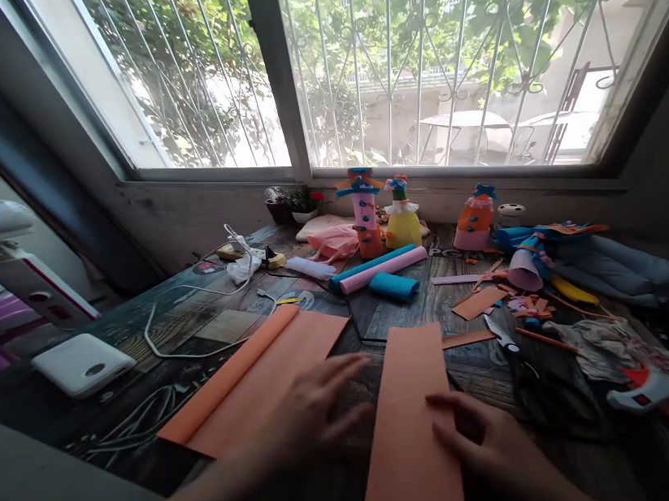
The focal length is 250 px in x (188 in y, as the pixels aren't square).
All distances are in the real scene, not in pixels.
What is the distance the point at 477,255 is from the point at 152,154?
5.524ft

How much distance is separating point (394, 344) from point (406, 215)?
1.319ft

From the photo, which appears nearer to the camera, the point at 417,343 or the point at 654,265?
the point at 417,343

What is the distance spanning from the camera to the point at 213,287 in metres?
0.642

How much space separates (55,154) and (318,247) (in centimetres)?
146.7

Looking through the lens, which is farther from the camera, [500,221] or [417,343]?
[500,221]

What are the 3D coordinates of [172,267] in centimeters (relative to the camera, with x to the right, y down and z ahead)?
(-97.0, 12.9, 175.1)

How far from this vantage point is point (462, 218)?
58.9cm

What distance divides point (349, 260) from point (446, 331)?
1.096 feet

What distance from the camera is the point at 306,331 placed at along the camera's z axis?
46.1 cm

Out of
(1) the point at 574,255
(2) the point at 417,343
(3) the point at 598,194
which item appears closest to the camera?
(2) the point at 417,343

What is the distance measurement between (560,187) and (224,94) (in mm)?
2953

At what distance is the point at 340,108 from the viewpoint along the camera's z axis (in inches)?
130.14

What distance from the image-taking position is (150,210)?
1.451 meters

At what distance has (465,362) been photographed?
0.364 m

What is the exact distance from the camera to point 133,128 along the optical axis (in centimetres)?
130.4

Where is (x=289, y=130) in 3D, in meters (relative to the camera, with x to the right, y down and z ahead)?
(-0.139, -0.512, 0.805)

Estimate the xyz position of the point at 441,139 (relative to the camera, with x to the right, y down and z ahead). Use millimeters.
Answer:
(1462, -2027, 3130)

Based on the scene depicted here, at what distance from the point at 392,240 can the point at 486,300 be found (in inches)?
12.32

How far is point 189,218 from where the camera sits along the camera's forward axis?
1401 mm

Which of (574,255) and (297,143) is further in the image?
(297,143)

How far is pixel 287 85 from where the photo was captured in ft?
2.326

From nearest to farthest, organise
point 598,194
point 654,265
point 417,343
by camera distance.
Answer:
point 417,343, point 654,265, point 598,194
